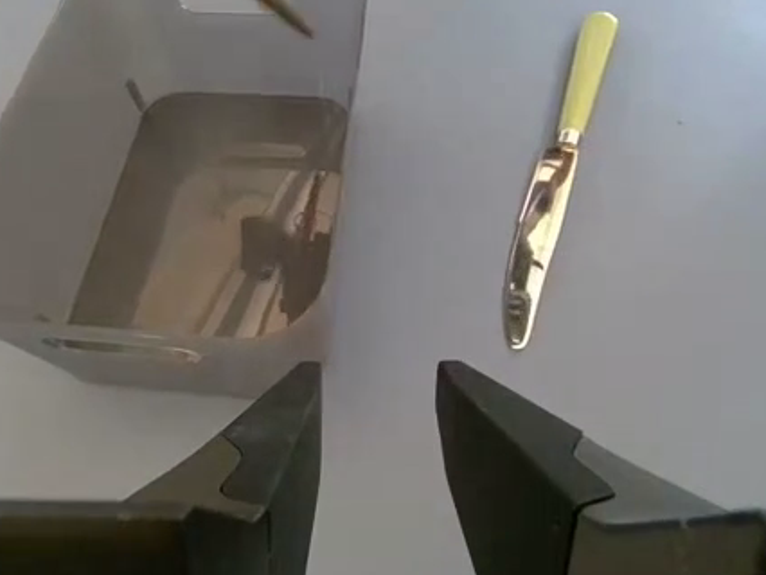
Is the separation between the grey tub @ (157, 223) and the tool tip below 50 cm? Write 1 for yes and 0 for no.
1
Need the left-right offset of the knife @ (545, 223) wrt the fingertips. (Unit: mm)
Right by 98 mm
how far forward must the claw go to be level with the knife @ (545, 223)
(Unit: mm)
Approximately 182 mm
